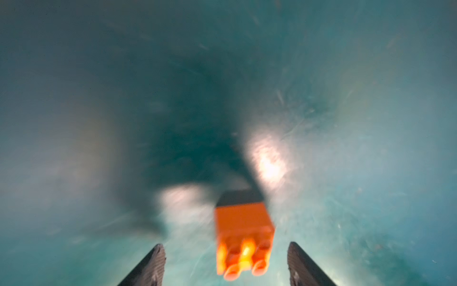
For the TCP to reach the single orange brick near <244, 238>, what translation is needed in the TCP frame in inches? 0.4 in right, 0.4 in up and 0.2 in back.
